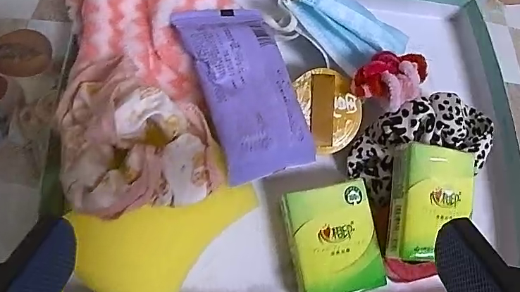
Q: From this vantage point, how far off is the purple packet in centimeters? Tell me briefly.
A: The depth is 23 cm.
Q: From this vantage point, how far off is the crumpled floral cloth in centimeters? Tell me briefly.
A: The depth is 18 cm.
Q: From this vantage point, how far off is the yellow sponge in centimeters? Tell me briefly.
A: The depth is 19 cm.
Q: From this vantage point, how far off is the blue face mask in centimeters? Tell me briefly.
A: The depth is 28 cm.
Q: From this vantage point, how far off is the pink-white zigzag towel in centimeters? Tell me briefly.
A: The depth is 25 cm.
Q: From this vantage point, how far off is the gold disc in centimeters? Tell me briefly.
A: The depth is 25 cm.
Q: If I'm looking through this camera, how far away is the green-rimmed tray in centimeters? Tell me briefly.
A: The camera is 30 cm from the green-rimmed tray.
